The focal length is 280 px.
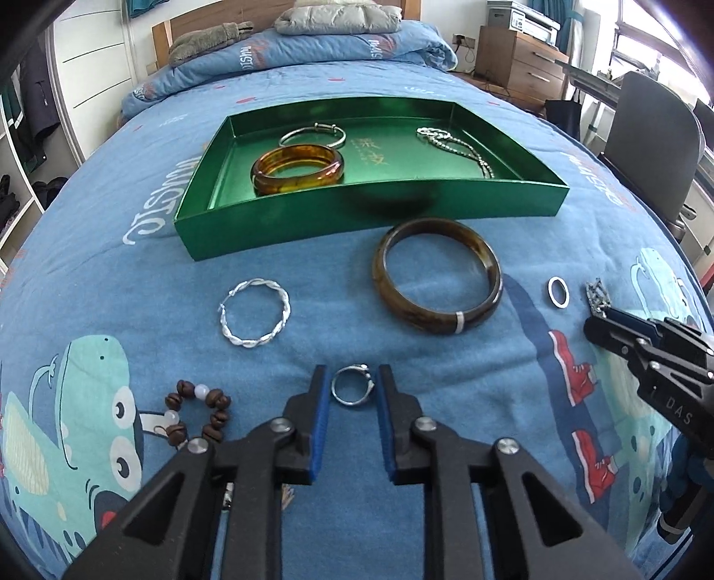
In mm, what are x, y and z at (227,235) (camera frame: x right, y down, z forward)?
(-75, -39, 148)

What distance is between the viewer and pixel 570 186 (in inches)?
9.35

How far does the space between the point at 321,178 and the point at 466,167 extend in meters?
0.142

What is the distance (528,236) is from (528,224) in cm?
1.7

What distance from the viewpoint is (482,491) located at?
62 millimetres

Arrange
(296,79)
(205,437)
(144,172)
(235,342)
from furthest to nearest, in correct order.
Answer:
(296,79)
(144,172)
(235,342)
(205,437)

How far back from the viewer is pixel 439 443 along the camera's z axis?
0.069 meters

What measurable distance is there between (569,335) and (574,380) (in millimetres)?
29

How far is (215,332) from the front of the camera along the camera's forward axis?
13.3 cm

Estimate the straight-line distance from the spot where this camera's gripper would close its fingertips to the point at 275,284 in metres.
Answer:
0.063

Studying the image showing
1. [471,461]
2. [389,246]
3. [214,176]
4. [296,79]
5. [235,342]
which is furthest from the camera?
[296,79]

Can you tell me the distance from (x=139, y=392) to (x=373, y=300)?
0.143 m

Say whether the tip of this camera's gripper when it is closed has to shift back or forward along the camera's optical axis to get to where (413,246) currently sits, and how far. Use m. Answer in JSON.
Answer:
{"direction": "forward", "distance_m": 0.031}

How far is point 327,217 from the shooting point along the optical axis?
0.157 m

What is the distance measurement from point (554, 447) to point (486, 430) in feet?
0.147

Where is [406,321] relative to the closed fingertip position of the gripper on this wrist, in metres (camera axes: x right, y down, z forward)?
(0.026, -0.025, 0.004)

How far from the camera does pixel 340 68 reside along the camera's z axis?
2.172ft

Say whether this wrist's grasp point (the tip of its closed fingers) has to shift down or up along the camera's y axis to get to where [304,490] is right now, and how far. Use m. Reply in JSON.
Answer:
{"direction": "down", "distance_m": 0.047}

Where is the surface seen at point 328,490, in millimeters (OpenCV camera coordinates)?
(-10, 81, 96)

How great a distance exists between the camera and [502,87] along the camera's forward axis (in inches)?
41.01

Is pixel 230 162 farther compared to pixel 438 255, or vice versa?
pixel 230 162

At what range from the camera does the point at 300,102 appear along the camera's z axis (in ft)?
0.849

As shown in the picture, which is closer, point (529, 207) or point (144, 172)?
point (529, 207)

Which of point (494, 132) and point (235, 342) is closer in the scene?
point (235, 342)

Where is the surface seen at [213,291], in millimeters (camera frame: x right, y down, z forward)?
(-82, -6, 146)

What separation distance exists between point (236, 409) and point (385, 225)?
0.452ft

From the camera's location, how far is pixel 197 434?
10.3 centimetres
